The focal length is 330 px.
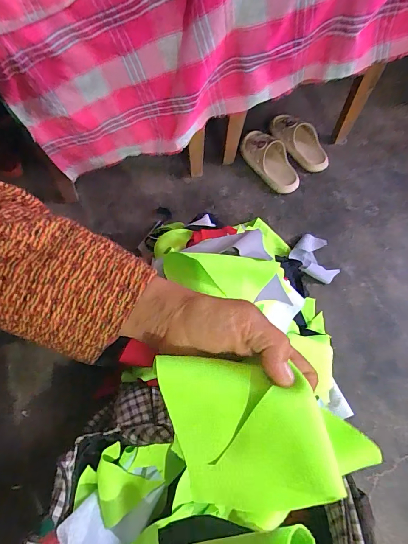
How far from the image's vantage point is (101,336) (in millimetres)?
259

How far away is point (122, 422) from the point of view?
1.762ft

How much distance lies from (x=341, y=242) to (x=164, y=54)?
0.589 metres

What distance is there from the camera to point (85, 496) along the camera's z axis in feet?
1.656

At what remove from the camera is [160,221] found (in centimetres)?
88.2

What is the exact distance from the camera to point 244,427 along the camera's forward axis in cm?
21.3

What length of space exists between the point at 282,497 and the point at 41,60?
71.1 cm

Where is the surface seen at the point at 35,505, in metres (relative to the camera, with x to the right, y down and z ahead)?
(-0.313, 0.431, 0.587)

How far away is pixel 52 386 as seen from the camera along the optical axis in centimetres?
66.2

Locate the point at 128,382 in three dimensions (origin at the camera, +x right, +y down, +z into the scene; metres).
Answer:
(-0.143, 0.208, 0.614)

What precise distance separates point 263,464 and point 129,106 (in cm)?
69.5

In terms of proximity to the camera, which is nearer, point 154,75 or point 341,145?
point 154,75

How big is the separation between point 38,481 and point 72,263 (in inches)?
22.83

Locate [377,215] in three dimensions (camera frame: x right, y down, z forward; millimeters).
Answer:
(465, -150, 923)

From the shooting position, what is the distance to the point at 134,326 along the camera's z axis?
0.858 ft

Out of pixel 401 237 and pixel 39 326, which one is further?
pixel 401 237

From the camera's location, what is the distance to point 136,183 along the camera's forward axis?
3.034 ft

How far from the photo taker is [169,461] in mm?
521

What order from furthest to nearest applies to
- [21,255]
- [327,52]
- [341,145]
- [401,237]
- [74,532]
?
1. [341,145]
2. [401,237]
3. [327,52]
4. [74,532]
5. [21,255]

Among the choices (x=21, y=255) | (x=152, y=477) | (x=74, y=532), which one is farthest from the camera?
(x=152, y=477)

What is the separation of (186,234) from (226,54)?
0.319 m

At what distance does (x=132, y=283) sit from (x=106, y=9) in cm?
53.0
